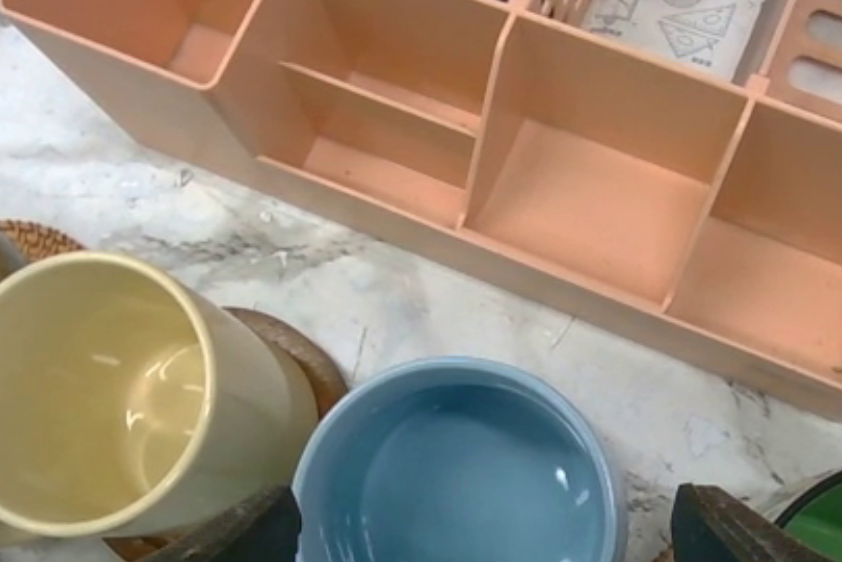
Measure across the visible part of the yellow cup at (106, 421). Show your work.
Real span ≈ 7.9 cm
Edge pixels: (93, 253), (116, 536)
Span in the image = sqrt((116 - 93)^2 + (536 - 253)^2) = 284 px
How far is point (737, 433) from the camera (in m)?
0.320
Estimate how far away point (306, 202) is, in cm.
33.3
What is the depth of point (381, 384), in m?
0.230
